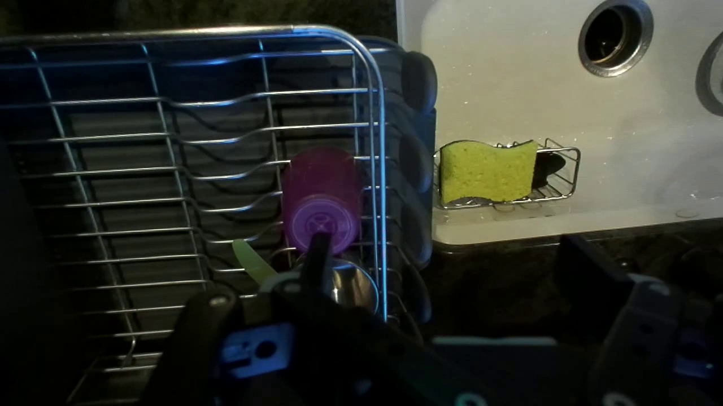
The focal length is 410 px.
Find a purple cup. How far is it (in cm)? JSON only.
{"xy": [322, 182], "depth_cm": 31.8}
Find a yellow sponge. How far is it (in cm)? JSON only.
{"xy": [486, 171], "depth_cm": 50.5}
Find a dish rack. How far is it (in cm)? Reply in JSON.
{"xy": [159, 120], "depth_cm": 36.7}
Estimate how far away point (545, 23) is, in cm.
60.7
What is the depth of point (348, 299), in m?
0.396
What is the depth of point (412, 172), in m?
0.314
